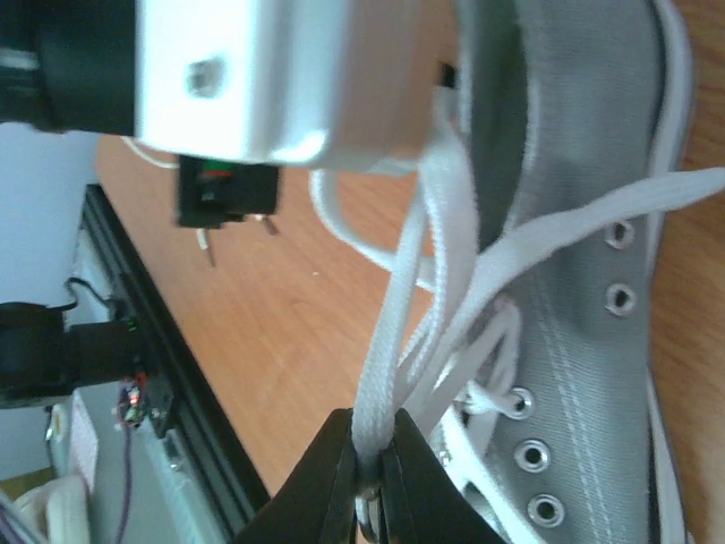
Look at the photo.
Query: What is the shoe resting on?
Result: The shoe is on a brown wooden surface.
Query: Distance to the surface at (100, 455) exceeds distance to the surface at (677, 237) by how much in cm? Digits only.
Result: 45.2
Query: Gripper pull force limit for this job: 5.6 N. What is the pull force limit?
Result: 5.6 N
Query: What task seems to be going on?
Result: Lacing or tying a shoe
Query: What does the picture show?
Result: A close-up of a grey shoe with white laces on a wooden surface, with a black gripper at the laces and other robotic equipment nearby.
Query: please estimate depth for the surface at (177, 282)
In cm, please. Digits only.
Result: 40.7
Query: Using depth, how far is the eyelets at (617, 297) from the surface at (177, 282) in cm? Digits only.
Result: 37.3
